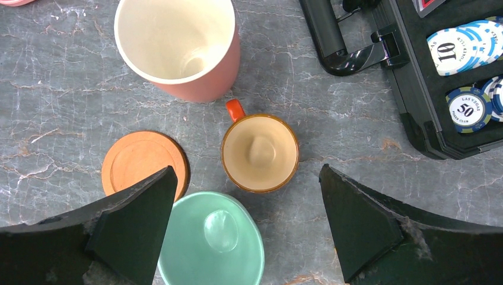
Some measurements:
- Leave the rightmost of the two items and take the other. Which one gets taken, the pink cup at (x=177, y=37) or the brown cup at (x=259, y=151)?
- The pink cup.
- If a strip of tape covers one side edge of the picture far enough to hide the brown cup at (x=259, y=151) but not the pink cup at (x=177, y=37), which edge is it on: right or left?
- Right.
